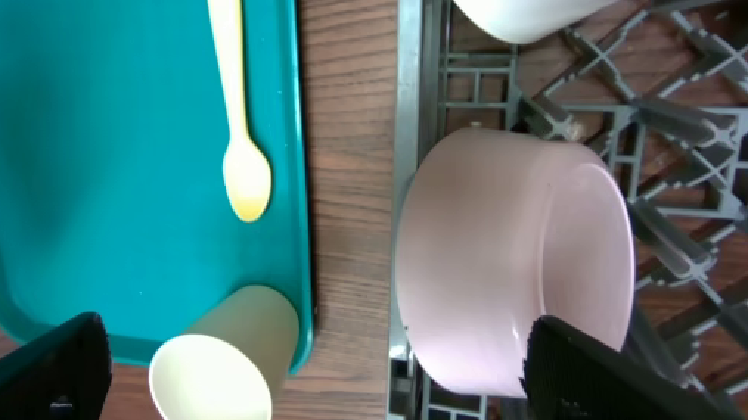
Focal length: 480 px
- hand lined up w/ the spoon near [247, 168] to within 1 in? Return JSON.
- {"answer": false}
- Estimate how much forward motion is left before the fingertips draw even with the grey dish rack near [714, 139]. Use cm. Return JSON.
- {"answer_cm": 8.4}
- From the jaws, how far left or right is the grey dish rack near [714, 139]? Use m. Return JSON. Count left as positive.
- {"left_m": -0.139}
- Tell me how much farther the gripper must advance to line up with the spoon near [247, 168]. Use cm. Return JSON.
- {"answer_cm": 21.2}
